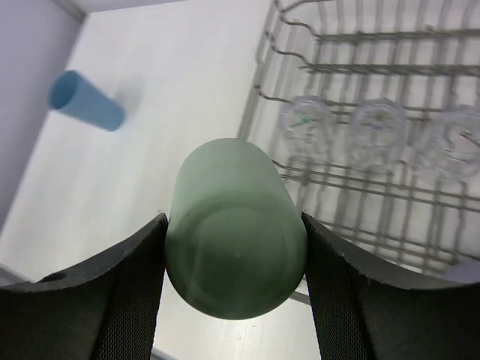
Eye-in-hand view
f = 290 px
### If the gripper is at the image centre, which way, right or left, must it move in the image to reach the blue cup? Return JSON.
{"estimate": "left"}

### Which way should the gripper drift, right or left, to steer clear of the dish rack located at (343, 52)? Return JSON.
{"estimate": "left"}

